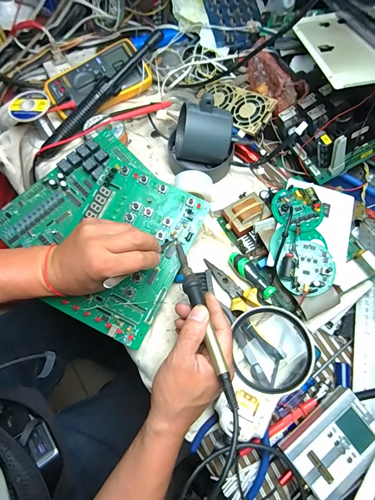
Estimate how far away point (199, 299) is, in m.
0.315
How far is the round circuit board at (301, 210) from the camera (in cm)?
40.0
